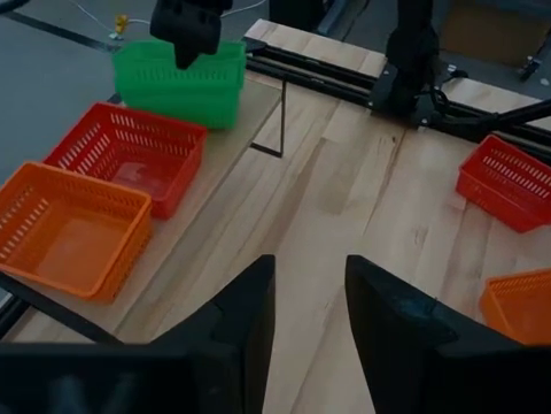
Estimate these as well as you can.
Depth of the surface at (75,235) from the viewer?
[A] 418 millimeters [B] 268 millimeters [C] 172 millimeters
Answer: [A]
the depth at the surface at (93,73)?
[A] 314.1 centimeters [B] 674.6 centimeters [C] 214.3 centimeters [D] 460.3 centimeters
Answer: [C]
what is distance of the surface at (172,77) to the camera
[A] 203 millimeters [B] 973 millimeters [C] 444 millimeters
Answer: [C]
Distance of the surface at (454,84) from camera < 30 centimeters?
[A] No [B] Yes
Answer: [A]
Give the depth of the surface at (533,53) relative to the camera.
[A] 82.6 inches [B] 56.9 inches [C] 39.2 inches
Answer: [A]
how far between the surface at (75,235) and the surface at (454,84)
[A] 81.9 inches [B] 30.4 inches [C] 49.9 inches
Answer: [B]
